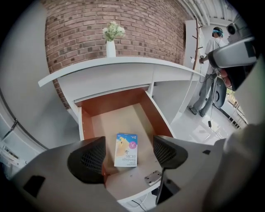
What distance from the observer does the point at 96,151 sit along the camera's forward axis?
61mm

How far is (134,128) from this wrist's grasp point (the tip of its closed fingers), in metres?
0.180

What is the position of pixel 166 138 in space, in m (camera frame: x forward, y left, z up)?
(0.066, -0.041, -0.039)

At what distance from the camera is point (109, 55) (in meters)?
0.398

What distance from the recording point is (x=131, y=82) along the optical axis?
0.678 feet

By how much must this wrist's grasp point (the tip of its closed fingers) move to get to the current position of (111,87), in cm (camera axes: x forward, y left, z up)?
(7.7, 7.3, 11.2)

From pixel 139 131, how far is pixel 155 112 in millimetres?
111

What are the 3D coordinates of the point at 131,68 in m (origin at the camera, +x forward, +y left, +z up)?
(0.175, 0.003, 0.114)

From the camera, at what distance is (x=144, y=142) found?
0.837 feet

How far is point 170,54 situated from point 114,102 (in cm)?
129.0

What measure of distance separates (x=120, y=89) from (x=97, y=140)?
178 millimetres

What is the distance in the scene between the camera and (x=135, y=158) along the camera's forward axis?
0.200m

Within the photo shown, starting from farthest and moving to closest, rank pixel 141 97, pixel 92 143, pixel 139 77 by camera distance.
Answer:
pixel 141 97 > pixel 139 77 > pixel 92 143

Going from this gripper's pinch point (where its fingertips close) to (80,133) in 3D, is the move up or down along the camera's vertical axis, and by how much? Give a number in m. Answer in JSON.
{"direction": "down", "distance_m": 0.029}

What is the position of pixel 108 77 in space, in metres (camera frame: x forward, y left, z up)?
(0.161, 0.068, 0.082)

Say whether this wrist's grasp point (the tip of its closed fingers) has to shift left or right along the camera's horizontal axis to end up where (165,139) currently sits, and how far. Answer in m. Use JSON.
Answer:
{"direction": "right", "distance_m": 0.030}

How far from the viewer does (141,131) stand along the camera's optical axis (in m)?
0.281

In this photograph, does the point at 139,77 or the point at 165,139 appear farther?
the point at 139,77

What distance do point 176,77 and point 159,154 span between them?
1.358 ft

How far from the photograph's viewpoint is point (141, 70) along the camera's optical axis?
19.3 centimetres

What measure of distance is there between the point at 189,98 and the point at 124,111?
3.131ft

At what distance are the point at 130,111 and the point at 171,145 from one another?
28.1cm

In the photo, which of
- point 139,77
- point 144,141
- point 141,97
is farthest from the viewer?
point 141,97

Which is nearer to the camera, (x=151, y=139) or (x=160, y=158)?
(x=160, y=158)

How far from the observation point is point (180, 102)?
0.598 m

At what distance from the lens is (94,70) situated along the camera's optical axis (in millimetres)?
132

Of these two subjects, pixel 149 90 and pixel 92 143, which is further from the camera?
pixel 149 90
